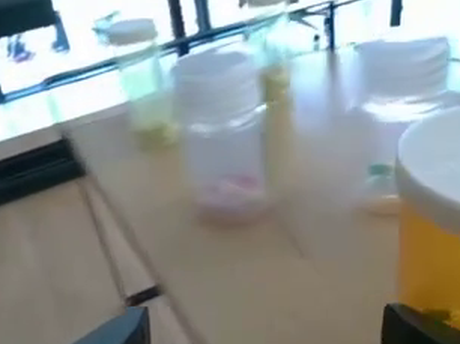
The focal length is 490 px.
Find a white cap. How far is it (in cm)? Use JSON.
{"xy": [130, 30], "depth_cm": 22.5}
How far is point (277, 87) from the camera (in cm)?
28.2
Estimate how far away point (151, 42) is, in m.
0.23
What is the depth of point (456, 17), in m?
3.50
